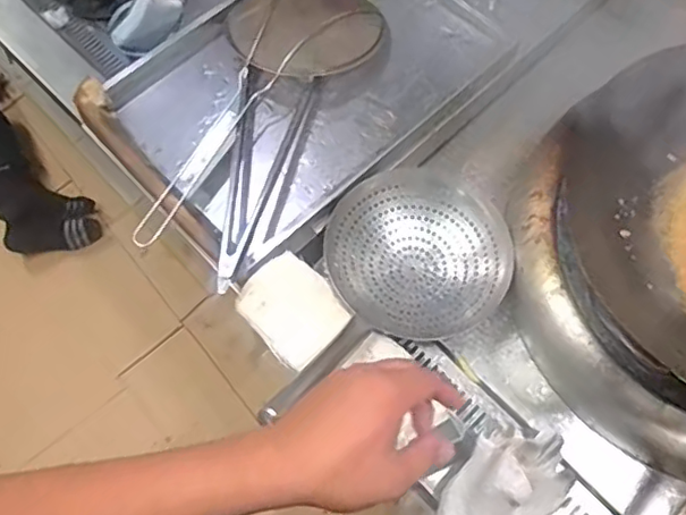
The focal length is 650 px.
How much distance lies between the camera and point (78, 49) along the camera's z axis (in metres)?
1.196

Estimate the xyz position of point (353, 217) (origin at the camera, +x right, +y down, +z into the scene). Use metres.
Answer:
(0.015, -0.056, 0.885)

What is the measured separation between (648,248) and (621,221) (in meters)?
0.042

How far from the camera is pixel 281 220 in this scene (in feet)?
2.809

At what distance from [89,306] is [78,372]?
17.3cm

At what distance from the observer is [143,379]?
5.273ft

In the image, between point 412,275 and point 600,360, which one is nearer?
point 600,360

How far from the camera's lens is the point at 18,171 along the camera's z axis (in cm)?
175.5

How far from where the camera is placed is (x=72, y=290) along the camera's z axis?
1.754 m

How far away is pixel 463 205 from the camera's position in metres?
0.907

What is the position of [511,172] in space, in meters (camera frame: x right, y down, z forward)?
(0.250, -0.125, 0.951)

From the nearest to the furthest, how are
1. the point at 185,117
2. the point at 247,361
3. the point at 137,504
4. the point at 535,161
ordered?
the point at 137,504 → the point at 535,161 → the point at 185,117 → the point at 247,361

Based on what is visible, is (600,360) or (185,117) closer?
(600,360)

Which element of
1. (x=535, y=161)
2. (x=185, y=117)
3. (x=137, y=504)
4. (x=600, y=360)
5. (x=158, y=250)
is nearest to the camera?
(x=137, y=504)

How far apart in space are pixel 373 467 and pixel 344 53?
0.671 meters

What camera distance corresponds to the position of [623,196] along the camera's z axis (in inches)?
29.89

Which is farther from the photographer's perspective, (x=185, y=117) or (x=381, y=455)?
(x=185, y=117)

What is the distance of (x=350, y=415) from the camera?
45.3 centimetres

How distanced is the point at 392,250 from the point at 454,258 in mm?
85

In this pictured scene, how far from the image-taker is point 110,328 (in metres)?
1.719

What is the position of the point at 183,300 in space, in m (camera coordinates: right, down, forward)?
(-0.404, 0.106, 1.672)

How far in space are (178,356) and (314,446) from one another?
1221mm

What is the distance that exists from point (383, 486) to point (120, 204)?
1.518 meters
